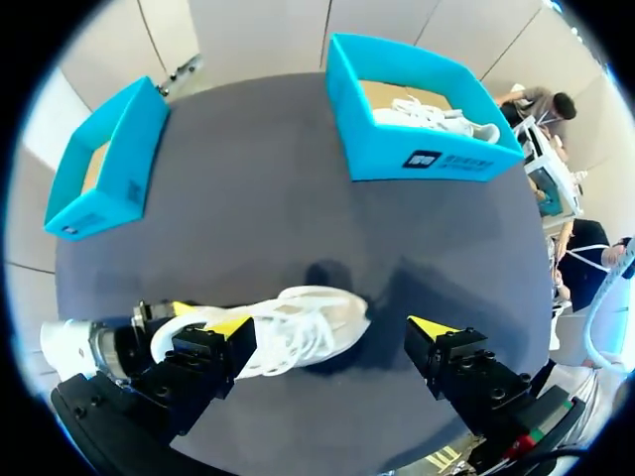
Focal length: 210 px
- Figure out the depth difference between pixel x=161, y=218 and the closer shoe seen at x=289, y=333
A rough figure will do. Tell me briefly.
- Estimated 81 millimetres.
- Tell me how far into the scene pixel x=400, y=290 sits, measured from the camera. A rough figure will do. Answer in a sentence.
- Its depth is about 320 millimetres.
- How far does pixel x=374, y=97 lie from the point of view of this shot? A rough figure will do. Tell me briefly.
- 389 millimetres or so.
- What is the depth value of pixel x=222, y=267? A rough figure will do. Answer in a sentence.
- The depth is 290 millimetres.
